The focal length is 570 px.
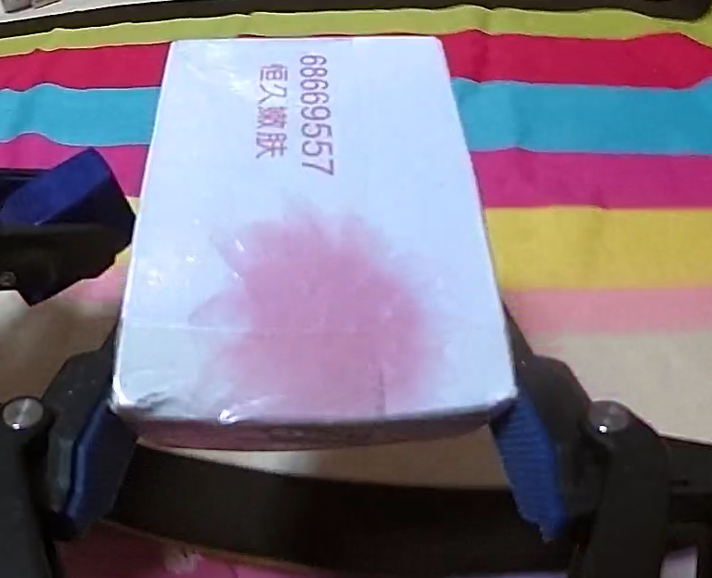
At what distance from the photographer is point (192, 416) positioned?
0.085 meters

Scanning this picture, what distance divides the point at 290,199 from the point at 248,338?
0.089 feet

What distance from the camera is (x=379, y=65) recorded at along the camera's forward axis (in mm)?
117

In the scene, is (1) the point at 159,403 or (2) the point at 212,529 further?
(2) the point at 212,529

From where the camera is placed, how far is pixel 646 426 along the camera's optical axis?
80 millimetres

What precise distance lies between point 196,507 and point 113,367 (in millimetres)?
108

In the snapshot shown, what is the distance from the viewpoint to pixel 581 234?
233 millimetres

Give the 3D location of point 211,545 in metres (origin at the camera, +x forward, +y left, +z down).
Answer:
(0.171, 0.045, 0.087)

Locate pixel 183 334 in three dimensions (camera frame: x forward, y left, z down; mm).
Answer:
(90, 28, 8)

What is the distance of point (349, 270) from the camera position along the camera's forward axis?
9.7 cm

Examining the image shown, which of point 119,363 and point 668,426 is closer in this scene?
point 119,363

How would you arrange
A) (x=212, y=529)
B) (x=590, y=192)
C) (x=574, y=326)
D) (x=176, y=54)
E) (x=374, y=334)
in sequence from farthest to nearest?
(x=590, y=192)
(x=574, y=326)
(x=212, y=529)
(x=176, y=54)
(x=374, y=334)

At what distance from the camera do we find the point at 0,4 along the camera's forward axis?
0.481m

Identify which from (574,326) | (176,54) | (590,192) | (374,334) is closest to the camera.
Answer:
(374,334)

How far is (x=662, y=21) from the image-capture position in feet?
1.141

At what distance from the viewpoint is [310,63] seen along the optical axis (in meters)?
0.116

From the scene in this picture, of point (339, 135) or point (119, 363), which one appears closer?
point (119, 363)

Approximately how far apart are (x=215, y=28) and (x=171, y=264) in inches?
14.15

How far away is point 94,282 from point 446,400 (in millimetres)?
194

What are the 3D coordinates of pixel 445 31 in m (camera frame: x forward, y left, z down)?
(0.356, -0.063, -0.172)

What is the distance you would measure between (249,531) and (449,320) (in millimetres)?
117

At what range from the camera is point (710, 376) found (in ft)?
0.600

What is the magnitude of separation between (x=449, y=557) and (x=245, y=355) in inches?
4.40
